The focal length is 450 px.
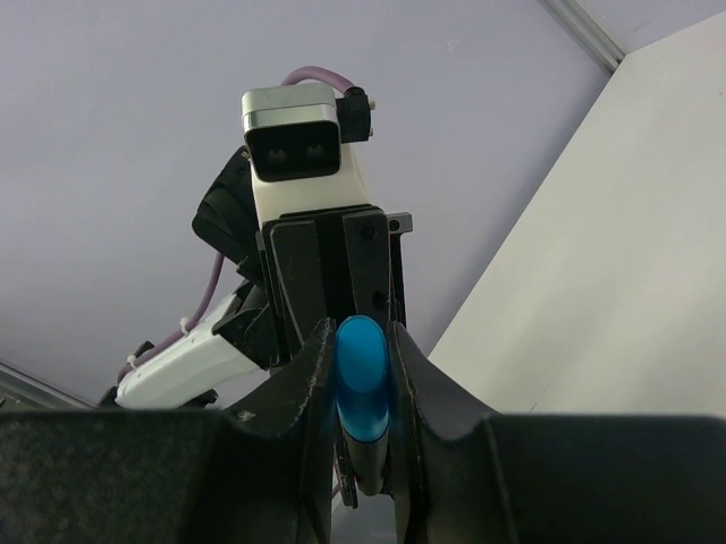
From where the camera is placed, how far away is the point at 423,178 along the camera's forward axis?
0.793 meters

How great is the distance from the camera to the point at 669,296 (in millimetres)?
440

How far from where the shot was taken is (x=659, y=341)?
0.422 meters

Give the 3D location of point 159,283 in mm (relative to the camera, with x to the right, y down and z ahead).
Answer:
(-324, 11, 689)

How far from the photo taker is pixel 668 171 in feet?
1.761

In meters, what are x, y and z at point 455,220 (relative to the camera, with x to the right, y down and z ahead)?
(0.162, -0.104, 0.820)

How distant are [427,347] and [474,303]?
0.481 feet

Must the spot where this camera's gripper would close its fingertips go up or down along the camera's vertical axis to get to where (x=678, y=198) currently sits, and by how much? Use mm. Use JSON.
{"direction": "up", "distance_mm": 108}

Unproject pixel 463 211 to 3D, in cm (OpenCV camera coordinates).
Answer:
(17.7, -12.1, 82.2)

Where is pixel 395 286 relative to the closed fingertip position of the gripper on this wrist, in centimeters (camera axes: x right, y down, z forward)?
(1.7, -1.4, 9.4)

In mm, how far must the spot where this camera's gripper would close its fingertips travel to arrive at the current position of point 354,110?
116

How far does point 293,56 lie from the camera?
713 mm

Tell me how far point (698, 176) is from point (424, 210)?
0.408 m

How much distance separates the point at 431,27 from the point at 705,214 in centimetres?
53.8

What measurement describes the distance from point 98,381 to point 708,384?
76.9 cm

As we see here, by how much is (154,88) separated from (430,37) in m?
0.463

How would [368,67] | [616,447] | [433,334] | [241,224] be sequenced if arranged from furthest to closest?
[433,334], [368,67], [241,224], [616,447]

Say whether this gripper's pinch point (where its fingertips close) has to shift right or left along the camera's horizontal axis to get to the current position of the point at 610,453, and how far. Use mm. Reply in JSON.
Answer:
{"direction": "right", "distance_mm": 20}

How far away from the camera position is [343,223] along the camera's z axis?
20.4 cm

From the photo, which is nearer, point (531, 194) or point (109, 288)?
point (109, 288)

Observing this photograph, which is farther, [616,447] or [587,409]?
[587,409]

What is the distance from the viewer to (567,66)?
85.1cm

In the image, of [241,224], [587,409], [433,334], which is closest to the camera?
[241,224]

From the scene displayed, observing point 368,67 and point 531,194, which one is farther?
point 531,194

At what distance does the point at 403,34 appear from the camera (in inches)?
29.73

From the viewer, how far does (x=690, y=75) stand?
60.3 centimetres

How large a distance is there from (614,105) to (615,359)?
47.8 cm
